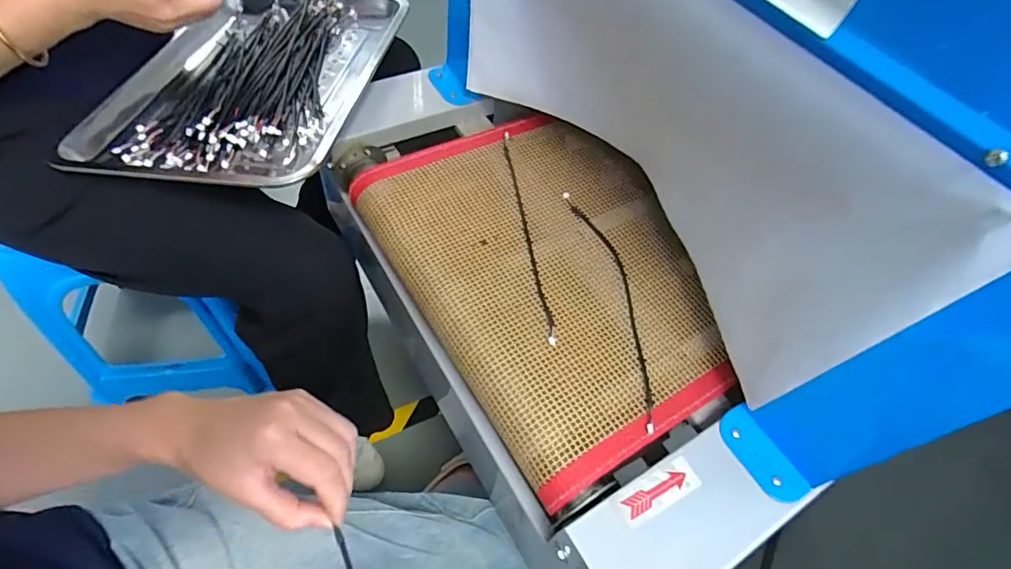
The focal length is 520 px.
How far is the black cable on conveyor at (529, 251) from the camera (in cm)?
55.0
